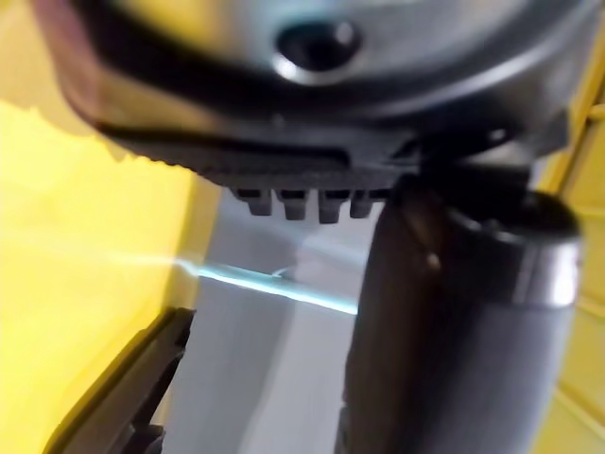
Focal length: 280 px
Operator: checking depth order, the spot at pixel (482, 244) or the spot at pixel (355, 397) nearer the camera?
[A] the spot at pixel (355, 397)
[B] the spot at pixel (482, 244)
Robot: [B] the spot at pixel (482, 244)
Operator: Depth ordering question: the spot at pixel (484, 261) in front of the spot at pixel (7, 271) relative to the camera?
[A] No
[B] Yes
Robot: [B] Yes
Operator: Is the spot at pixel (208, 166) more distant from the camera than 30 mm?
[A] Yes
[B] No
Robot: [A] Yes
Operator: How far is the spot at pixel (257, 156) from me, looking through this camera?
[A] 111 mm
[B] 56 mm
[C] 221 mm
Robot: [B] 56 mm
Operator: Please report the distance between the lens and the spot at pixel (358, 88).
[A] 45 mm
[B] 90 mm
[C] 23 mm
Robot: [A] 45 mm
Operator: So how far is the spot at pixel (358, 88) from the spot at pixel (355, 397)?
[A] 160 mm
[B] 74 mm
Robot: [B] 74 mm
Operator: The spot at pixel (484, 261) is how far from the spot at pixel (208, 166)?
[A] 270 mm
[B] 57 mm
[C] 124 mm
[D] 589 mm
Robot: [B] 57 mm
